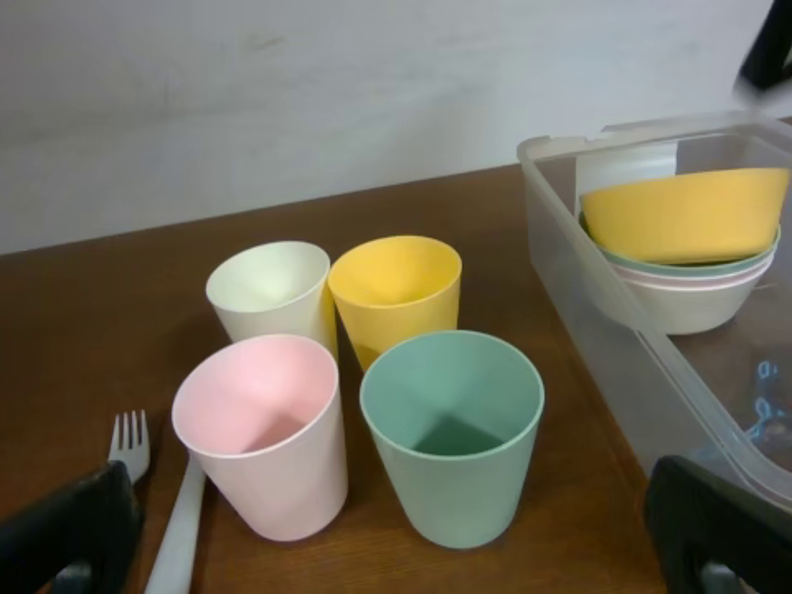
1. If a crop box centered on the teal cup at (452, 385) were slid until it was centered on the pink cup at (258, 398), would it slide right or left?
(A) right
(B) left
(B)
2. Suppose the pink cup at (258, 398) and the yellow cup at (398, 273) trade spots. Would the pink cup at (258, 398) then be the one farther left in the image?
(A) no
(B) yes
(A)
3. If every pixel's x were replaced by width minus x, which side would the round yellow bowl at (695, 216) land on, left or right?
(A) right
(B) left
(B)
